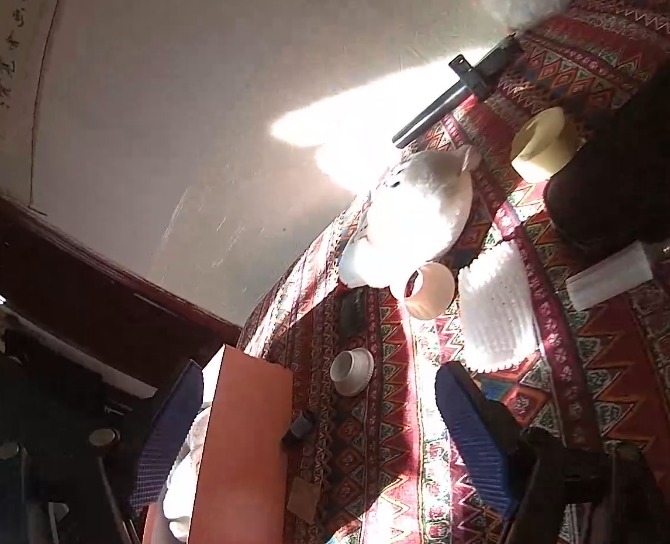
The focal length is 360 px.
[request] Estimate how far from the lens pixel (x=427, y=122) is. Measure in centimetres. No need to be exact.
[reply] 56 centimetres
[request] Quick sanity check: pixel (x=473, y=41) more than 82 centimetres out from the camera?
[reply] no
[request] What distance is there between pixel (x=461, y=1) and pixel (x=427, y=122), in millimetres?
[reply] 238 millimetres
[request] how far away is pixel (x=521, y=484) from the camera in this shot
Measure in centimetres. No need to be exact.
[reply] 7 centimetres
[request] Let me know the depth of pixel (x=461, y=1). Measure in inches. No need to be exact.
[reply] 18 inches
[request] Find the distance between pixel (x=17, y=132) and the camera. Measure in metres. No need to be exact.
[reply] 0.65 metres
